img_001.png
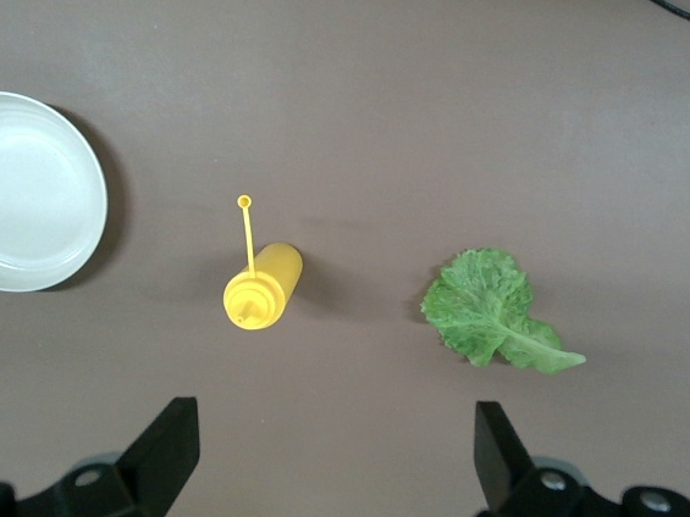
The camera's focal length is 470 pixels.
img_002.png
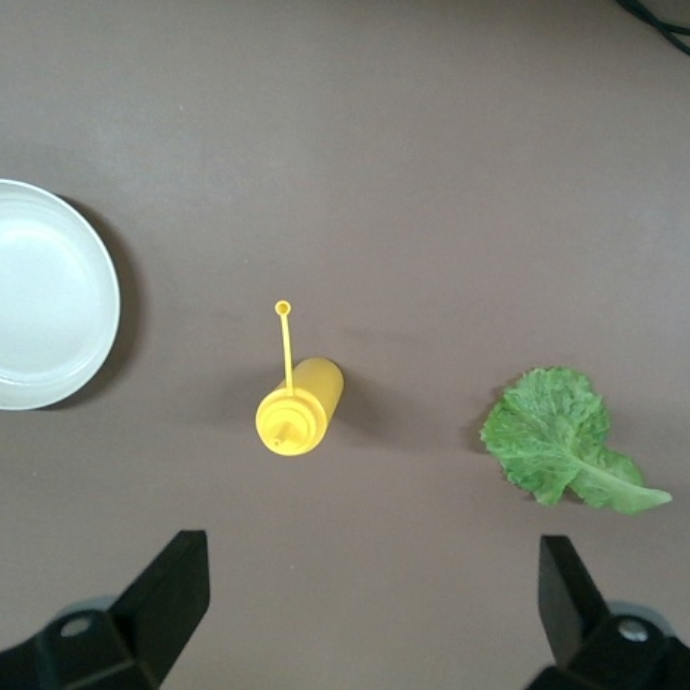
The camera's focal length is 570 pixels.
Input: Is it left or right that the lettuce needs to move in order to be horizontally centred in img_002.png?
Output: left
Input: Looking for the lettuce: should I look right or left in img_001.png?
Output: right
